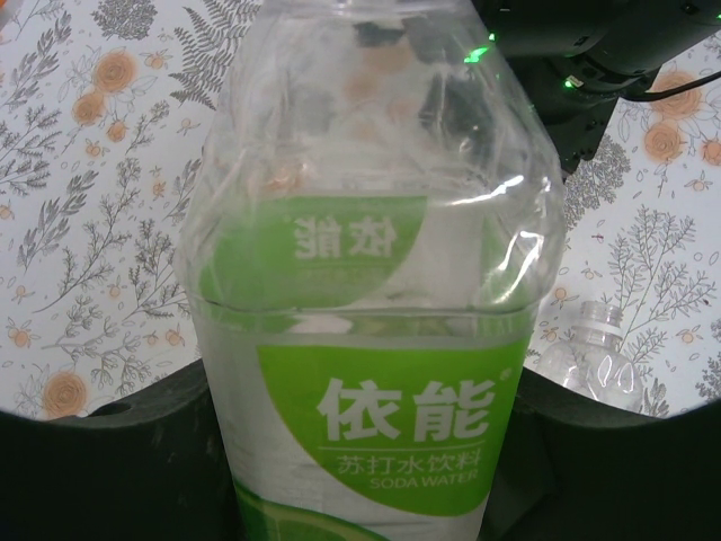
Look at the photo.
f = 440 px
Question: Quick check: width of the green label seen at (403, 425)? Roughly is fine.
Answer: My estimate is 4 centimeters.

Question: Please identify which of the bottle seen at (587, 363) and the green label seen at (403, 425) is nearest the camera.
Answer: The green label is in front.

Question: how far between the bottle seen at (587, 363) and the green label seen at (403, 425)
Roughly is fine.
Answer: Best guess: 32 centimeters.

